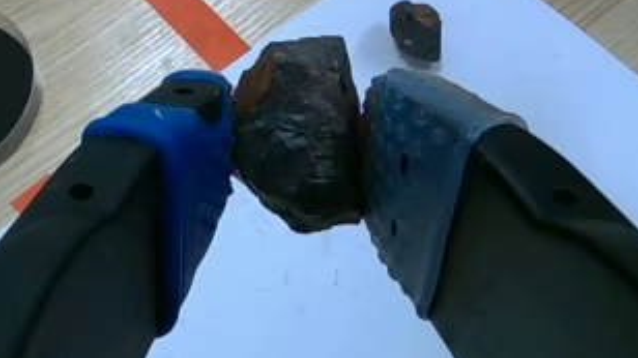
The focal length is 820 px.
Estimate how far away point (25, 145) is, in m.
0.342
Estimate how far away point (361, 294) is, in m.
0.308
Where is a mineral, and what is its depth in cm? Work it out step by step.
Pixel: (299, 123)
Edge pixels: (293, 41), (300, 233)
Span in the image = √((300 − 293)² + (233 − 41)²) = 192 px
Physical span ≈ 3.4 cm
Depth = focal length × physical span ÷ span in the image = 820 × 3.4 ÷ 192 = 14.5 cm
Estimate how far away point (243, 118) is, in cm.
14.4
